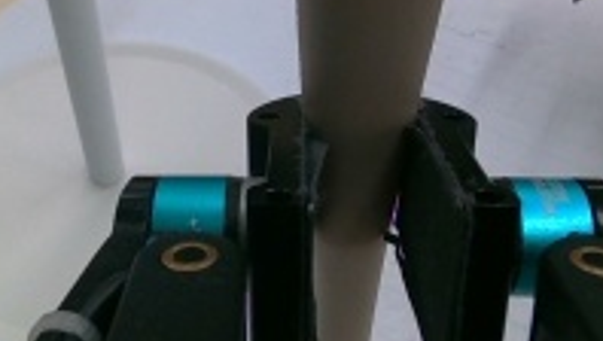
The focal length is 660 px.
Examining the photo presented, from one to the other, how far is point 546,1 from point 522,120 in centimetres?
13.2

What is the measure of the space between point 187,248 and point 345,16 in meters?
0.032

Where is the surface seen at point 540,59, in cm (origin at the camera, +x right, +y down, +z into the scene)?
(16.5, -7.7, 45.5)

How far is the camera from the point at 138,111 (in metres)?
0.381

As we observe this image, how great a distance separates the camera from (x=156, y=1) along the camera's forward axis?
460mm

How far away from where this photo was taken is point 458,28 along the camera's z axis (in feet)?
1.533

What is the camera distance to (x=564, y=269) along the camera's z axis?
6.9 cm

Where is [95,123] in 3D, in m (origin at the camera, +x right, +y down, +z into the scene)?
(-0.098, -0.023, 0.312)

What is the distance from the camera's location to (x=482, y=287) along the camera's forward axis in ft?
0.255

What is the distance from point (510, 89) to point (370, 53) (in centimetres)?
37.7

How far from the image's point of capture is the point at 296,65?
1.416 ft

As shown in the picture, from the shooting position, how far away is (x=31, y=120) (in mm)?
370

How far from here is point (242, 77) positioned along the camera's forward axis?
1.332 feet

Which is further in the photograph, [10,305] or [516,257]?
[10,305]

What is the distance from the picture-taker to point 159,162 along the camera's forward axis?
36.0cm

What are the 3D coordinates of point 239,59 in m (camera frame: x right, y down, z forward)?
(-0.041, -0.073, 0.430)

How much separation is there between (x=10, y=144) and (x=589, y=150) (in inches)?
13.34

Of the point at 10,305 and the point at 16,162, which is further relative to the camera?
the point at 16,162

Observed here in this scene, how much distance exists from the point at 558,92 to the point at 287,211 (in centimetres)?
40.2

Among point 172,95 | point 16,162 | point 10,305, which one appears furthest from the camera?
point 172,95

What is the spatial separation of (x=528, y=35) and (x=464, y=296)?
0.431 m

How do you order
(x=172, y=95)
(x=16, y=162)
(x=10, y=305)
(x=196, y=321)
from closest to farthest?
(x=196, y=321) → (x=10, y=305) → (x=16, y=162) → (x=172, y=95)

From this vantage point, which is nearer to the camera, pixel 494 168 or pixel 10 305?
pixel 10 305
